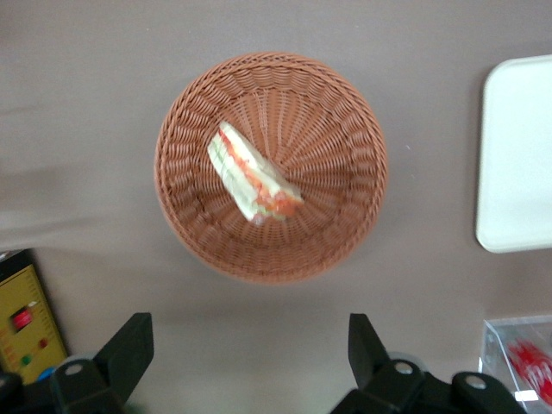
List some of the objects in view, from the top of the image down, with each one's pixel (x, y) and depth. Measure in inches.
brown wicker basket: [308, 120]; 17.6 in
wrapped sandwich: [258, 190]; 14.0 in
white plastic tray: [514, 212]; 19.2 in
clear plastic box: [497, 334]; 21.0 in
yellow control box: [31, 343]; 18.9 in
red wrapped item: [534, 366]; 18.3 in

